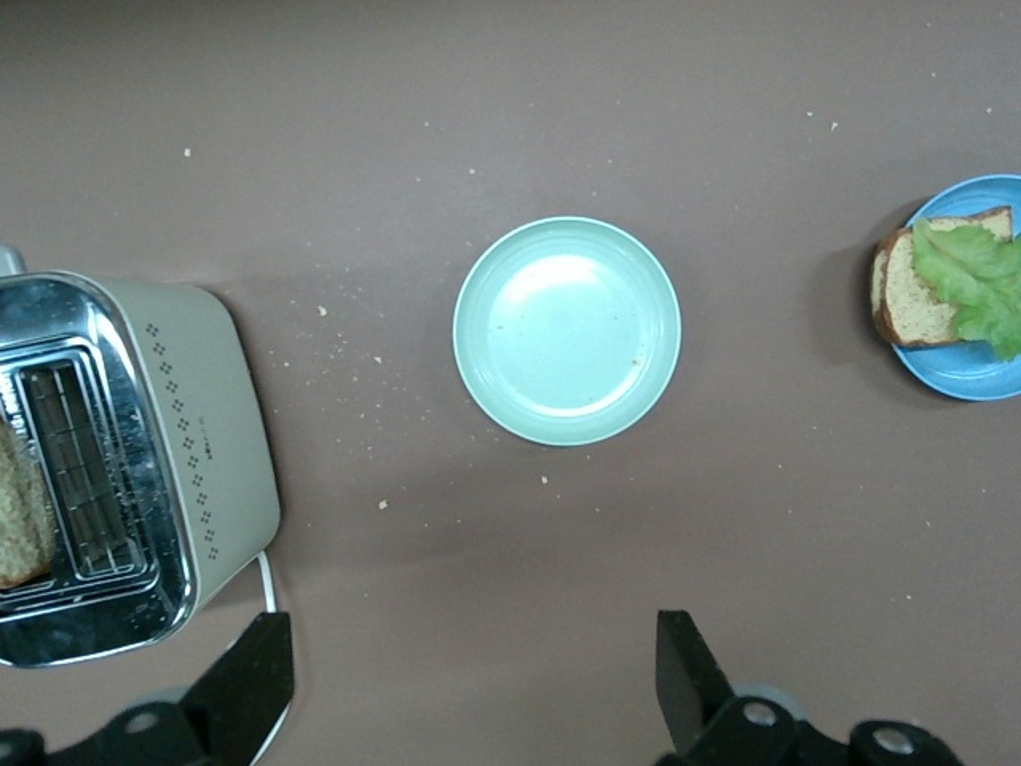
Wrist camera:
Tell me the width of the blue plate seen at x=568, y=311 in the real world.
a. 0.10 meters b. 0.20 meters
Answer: b
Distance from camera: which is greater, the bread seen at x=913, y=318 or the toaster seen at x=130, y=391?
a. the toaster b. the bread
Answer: b
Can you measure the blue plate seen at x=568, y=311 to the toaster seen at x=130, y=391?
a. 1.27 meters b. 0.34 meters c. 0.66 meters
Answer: b
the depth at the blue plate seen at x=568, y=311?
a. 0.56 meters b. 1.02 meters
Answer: a
